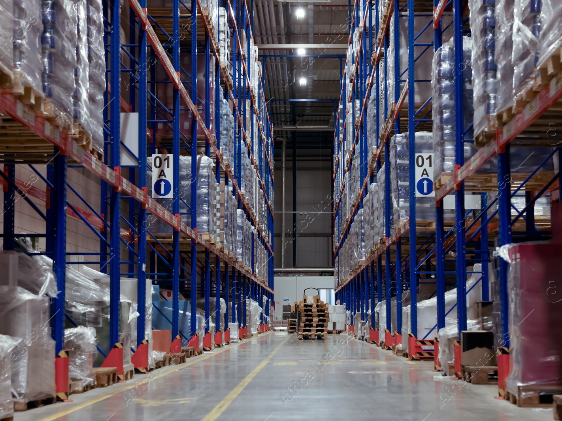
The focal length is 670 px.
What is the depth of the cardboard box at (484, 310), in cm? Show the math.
Edge pixels: (474, 309), (493, 309)
True size ≈ 24.0 cm
Size in the image = 493 − 474 = 19 px
Distance from the camera = focal length × true size ÷ size in the image = 670 × 24.0 ÷ 19 = 846.3 cm
